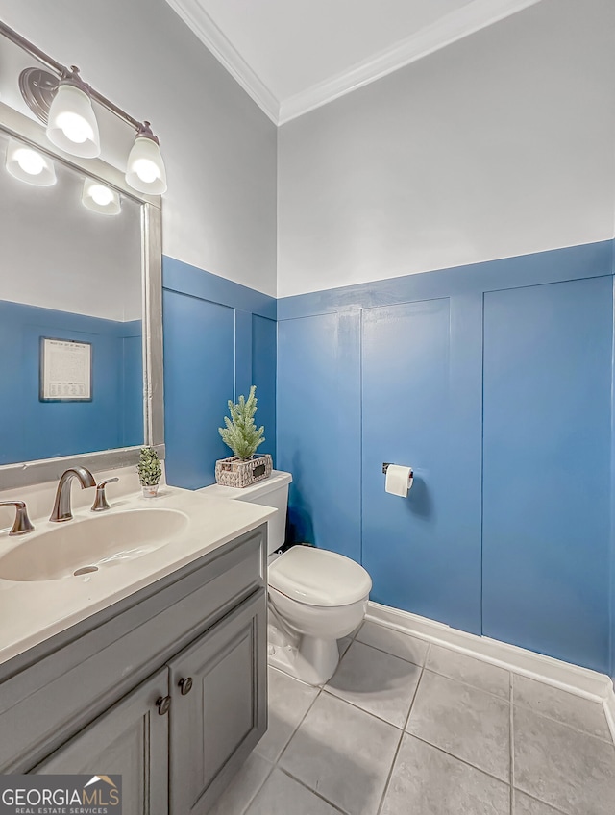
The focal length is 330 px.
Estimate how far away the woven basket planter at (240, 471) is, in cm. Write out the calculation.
Opposite edges: (214, 474), (273, 469)
Physical size ≈ 29.0 cm
Size in the image = sqrt((273 - 214)^2 + (474 - 469)^2) = 59 px
Distance from the camera = focal length * physical size / size in the image = 330 * 29.0 / 59 = 162.2 cm
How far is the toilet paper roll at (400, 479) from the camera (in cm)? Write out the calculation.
Opposite edges: (398, 465), (399, 497)
Physical size ≈ 16.0 cm
Size in the image = sqrt((399 - 398)^2 + (497 - 465)^2) = 32 px
Distance from the camera = focal length * physical size / size in the image = 330 * 16.0 / 32 = 165.0 cm
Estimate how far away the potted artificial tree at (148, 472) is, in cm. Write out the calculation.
Opposite edges: (148, 446), (151, 497)
Physical size ≈ 19.4 cm
Size in the image = sqrt((151 - 148)^2 + (497 - 446)^2) = 51 px
Distance from the camera = focal length * physical size / size in the image = 330 * 19.4 / 51 = 125.5 cm
